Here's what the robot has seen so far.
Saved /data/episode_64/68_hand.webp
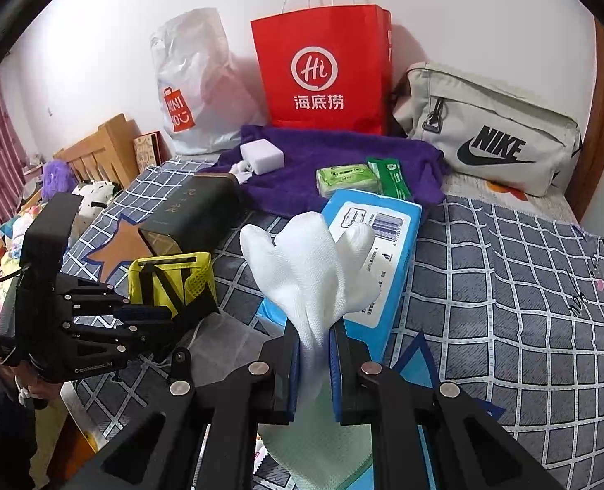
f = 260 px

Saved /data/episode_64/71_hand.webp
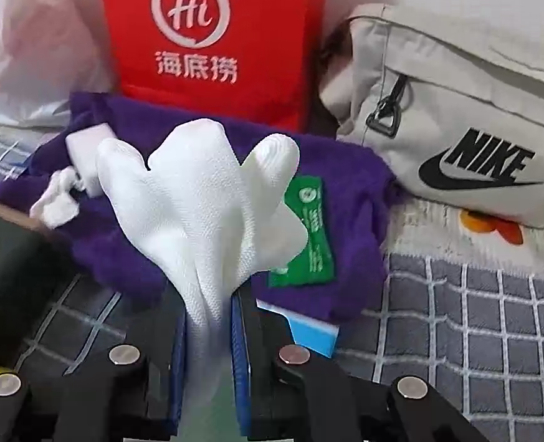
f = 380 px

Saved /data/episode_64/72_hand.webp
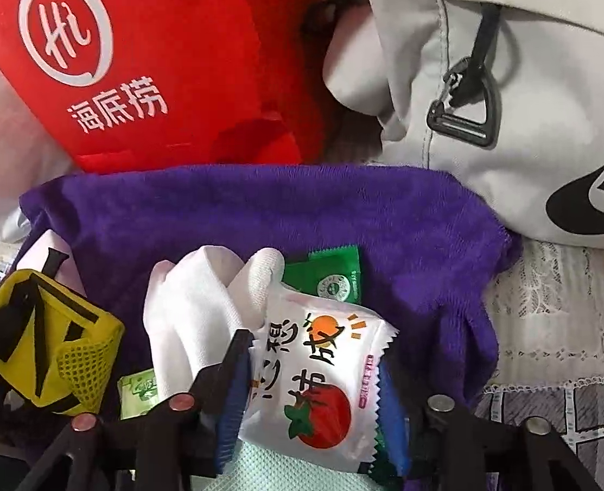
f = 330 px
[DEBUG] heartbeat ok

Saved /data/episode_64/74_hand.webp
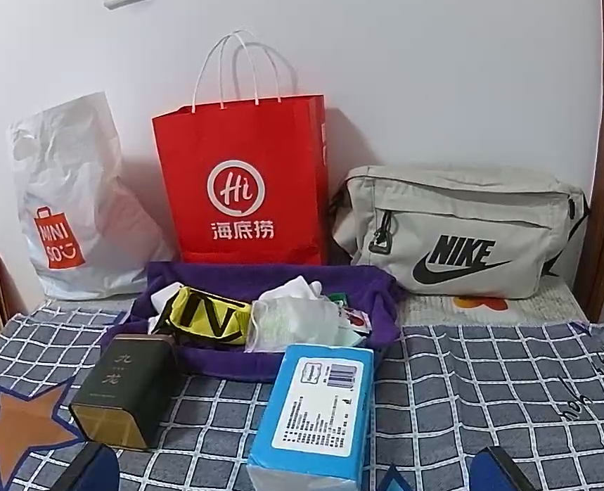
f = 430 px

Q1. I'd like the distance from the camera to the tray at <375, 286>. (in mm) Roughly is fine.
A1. 564

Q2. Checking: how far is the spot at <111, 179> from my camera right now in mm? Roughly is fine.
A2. 593

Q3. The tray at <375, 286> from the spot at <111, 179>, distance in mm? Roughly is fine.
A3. 407

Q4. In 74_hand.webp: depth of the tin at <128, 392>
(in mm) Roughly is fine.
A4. 374

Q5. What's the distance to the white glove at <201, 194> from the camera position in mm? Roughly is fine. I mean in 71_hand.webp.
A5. 102

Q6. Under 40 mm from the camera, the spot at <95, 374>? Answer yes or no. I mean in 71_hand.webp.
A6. No

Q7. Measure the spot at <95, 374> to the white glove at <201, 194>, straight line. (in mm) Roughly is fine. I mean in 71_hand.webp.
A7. 55

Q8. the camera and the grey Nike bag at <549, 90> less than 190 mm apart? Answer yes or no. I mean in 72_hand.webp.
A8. Yes

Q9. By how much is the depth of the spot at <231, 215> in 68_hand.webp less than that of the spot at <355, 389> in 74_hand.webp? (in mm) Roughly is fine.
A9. 58

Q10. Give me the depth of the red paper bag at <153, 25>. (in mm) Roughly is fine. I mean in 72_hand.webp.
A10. 124

